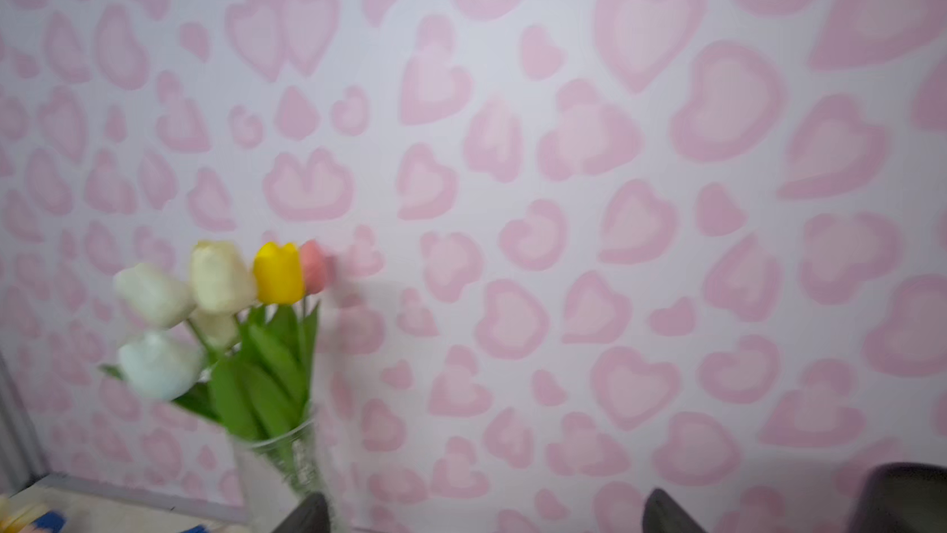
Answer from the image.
[request] If the camera pans left, does the vase leave the frame earlier or later than whatever is at the centre right now?
[reply] later
[request] To make the centring error on the vase worse, should the camera be rotated left or right?
[reply] right
